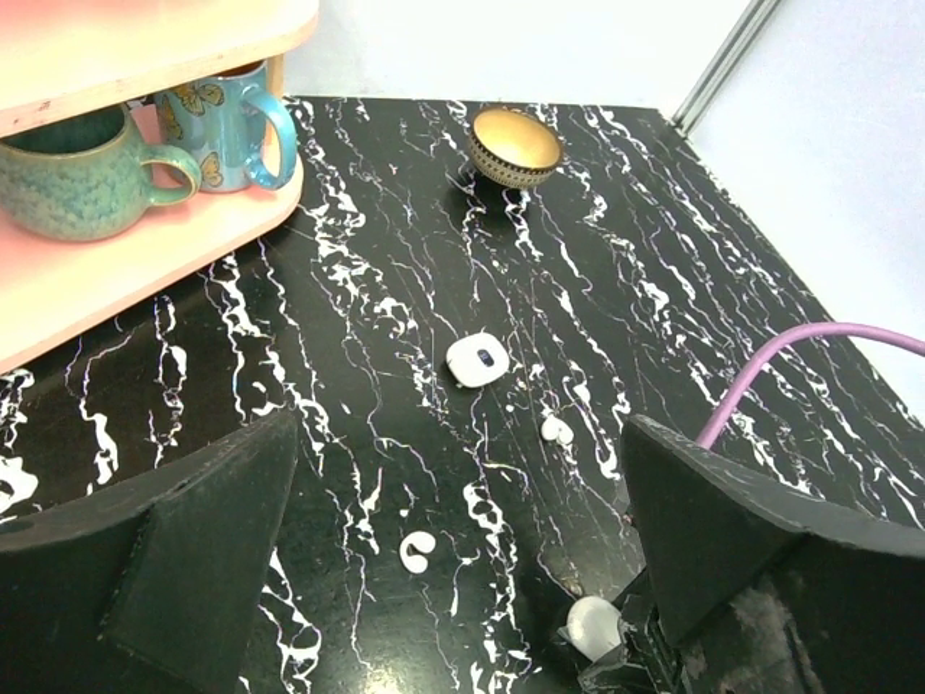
The along-axis distance from the fingertips to the white blob near (x=422, y=542) works out to 7.8 centimeters.
The lateral shift required before the jaws line up with the white blob near (x=422, y=542) is 2.9 centimeters to the left.
